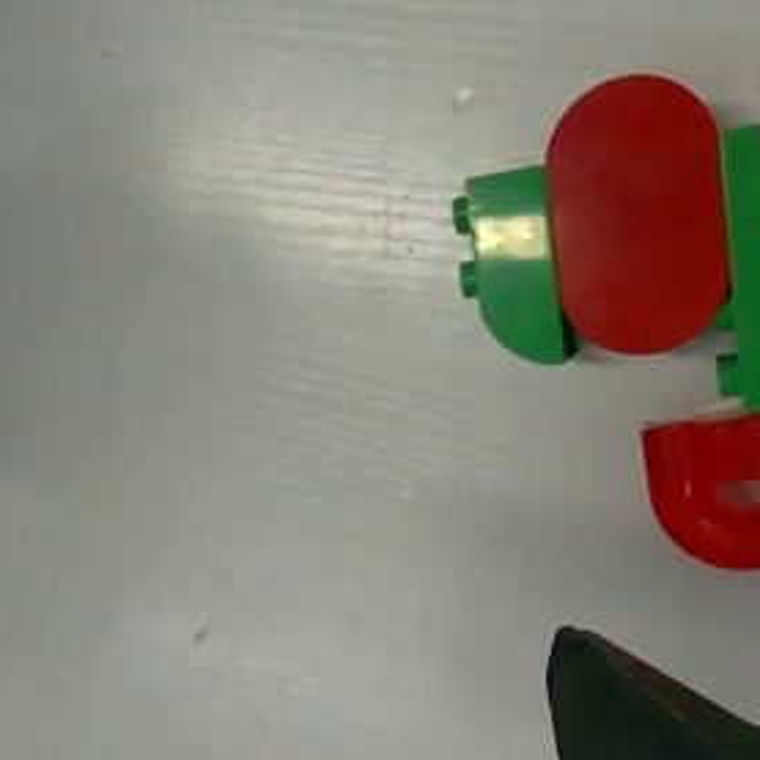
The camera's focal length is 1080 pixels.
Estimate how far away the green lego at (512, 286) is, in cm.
26.0
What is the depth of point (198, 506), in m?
0.338
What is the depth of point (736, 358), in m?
0.253
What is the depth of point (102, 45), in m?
0.319
